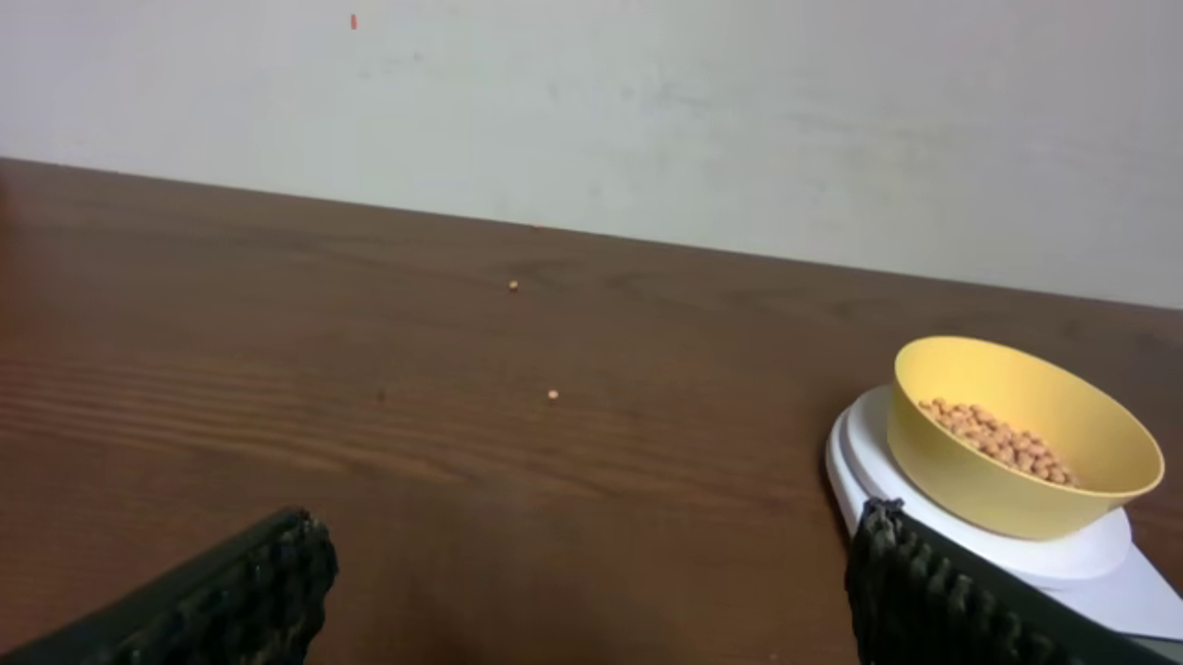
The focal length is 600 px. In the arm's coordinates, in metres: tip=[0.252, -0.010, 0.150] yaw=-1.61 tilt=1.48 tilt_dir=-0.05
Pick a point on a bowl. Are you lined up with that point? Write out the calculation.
Bowl: at (1026, 435)
Spot straight below the gripper: below the picture
Gap right in the picture ≈ 0.262 m
Gap up in the picture ≈ 0.193 m
Picture right, in the arm's axes = (cos(yaw), sin(yaw)) = (cos(-1.61), sin(-1.61)) = (-0.039, -0.999)
Picture up, in the arm's axes = (-sin(yaw), cos(yaw)) = (0.999, -0.039)
Move = gap right × picture right + gap up × picture up = 0.262 × (-0.039, -0.999) + 0.193 × (0.999, -0.039) = (0.183, -0.269) m
Target = tip + move = (0.252, -0.010) + (0.183, -0.269) = (0.435, -0.279) m
Length of the move = √(0.183² + (-0.269)²) = 0.325 m
Lined up (within 0.02 m)? 0.325 ≥ 0.02, so no
